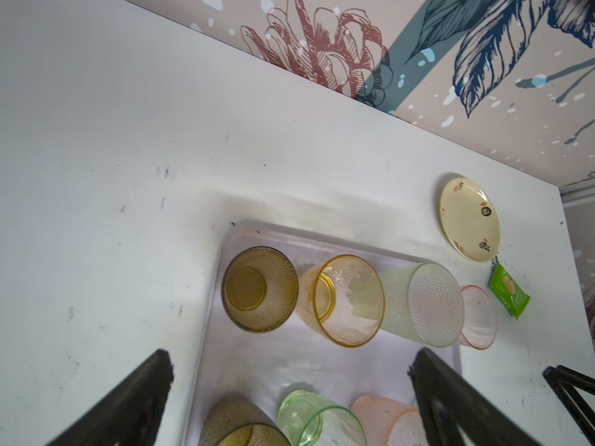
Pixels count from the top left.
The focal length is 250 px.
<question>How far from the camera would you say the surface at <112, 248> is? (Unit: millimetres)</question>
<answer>262 millimetres</answer>
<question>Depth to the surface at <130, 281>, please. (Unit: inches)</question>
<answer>10.3 inches</answer>
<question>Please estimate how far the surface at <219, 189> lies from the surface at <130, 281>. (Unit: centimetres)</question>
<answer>13.7 centimetres</answer>
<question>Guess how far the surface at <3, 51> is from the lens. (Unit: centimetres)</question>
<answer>26.4 centimetres</answer>
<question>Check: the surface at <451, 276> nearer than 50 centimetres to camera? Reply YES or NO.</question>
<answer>YES</answer>
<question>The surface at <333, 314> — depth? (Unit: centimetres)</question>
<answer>32.7 centimetres</answer>
